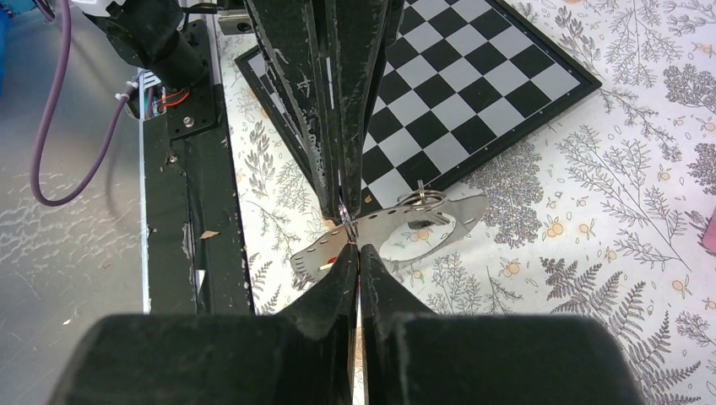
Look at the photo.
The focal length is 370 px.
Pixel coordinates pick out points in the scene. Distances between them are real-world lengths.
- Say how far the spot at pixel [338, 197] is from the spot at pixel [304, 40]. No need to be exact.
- roughly 2 inches
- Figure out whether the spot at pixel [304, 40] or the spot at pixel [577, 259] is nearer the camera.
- the spot at pixel [304, 40]
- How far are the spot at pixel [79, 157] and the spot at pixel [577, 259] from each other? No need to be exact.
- roughly 25 inches
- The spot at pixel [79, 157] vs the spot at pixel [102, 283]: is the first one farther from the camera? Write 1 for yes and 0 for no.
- 1
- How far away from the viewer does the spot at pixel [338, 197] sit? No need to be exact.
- roughly 5 inches
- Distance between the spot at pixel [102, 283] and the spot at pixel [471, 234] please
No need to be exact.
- roughly 17 inches
